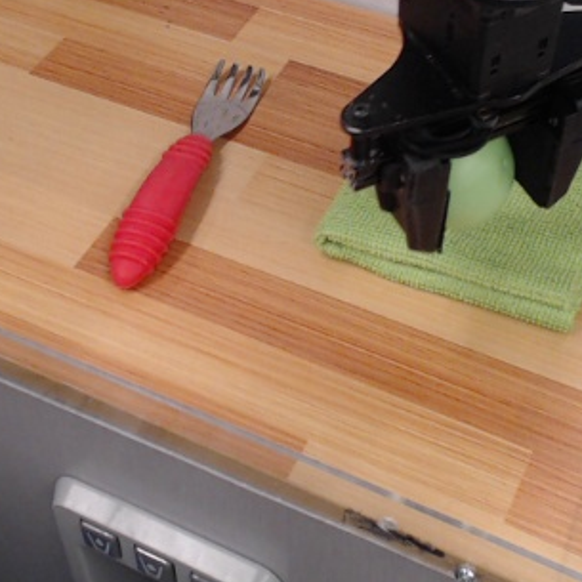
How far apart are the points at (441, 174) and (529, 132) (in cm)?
5.5
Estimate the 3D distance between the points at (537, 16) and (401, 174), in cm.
6.3
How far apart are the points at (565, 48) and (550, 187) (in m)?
0.06
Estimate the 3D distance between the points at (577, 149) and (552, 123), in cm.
1.3
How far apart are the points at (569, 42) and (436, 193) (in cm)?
6.2
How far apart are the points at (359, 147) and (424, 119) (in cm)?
2.1
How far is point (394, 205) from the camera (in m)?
0.40
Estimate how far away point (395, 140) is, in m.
0.35
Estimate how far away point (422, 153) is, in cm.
35.0
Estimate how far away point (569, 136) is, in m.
0.37
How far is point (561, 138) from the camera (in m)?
0.38
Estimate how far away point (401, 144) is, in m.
0.35
